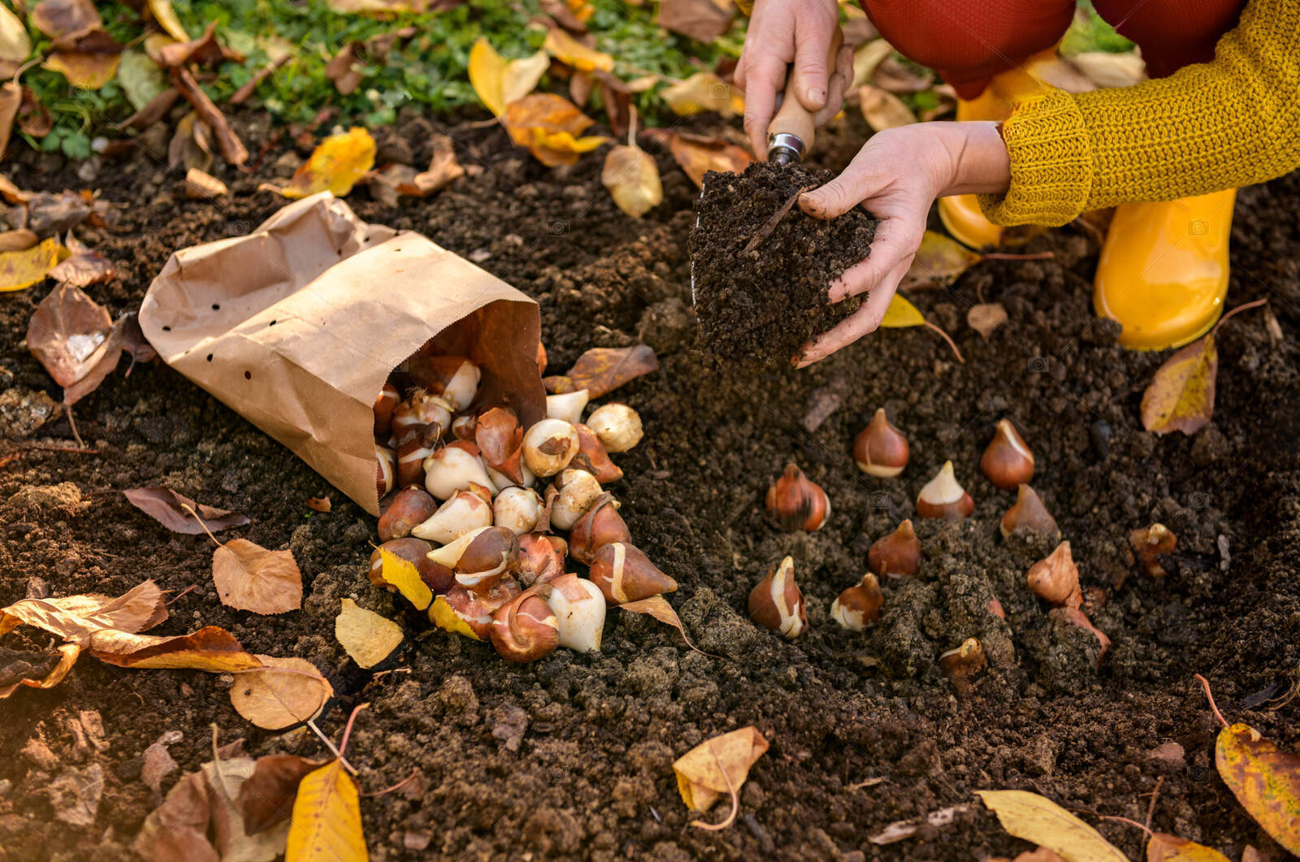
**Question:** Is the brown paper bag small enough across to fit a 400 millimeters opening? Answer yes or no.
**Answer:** yes

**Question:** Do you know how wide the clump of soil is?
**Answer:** 107 millimeters

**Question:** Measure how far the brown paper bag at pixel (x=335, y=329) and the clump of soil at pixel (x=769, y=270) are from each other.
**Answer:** 265 millimeters

